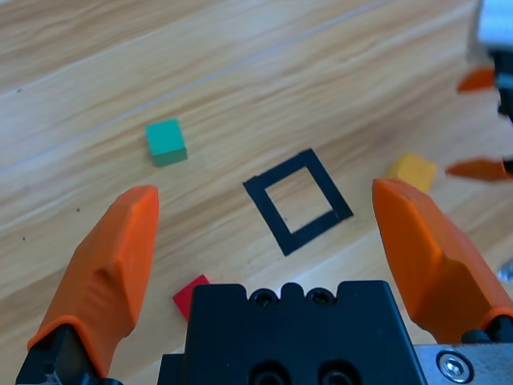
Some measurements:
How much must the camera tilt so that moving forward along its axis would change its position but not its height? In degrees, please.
73°
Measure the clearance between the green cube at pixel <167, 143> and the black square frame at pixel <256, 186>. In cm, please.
7.5 cm
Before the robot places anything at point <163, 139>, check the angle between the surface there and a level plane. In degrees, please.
0°
